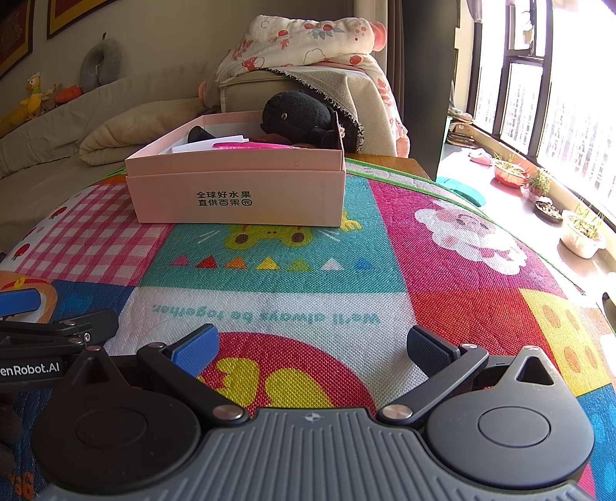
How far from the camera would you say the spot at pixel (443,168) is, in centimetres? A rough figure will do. Approximately 203 centimetres.
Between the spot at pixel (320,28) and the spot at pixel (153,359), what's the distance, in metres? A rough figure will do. Approximately 0.57 metres.
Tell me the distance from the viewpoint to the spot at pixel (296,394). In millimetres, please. Approximately 127 millimetres.
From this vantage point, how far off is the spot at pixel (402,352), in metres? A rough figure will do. Approximately 0.15 metres.
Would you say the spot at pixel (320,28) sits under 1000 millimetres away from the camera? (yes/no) Yes.
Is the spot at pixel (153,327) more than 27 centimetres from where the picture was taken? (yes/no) No.
